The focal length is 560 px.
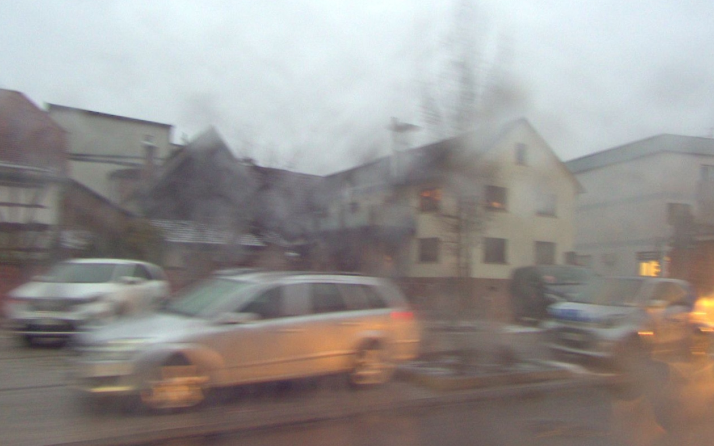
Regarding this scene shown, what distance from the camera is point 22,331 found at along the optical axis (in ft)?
30.2

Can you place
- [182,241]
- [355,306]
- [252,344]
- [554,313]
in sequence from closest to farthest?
[252,344]
[355,306]
[554,313]
[182,241]

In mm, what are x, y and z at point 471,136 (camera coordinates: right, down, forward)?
(1787, -1294, 9136)

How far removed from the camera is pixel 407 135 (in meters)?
9.15

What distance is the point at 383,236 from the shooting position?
34.8 meters

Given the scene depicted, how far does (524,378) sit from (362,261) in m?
24.6

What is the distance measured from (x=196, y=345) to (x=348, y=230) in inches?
1111

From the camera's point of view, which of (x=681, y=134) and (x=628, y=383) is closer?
(x=628, y=383)

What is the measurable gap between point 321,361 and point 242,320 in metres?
1.32

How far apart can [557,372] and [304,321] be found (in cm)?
429

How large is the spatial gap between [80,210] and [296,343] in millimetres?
22849

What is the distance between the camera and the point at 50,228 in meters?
24.9

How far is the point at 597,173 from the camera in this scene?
42.6m

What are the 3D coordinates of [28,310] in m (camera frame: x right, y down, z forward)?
(-5.78, 1.47, 9.29)

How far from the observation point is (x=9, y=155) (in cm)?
2470

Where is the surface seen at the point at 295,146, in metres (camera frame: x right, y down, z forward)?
(-2.72, -3.17, 24.50)

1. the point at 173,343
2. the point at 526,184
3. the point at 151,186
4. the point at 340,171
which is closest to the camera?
the point at 173,343

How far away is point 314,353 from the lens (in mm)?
6762

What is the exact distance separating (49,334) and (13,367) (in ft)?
2.61

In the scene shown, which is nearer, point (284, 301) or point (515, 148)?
point (284, 301)

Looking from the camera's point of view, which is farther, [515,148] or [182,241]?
[515,148]

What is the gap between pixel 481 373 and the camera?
8.03 m

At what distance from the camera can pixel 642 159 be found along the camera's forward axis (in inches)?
1542
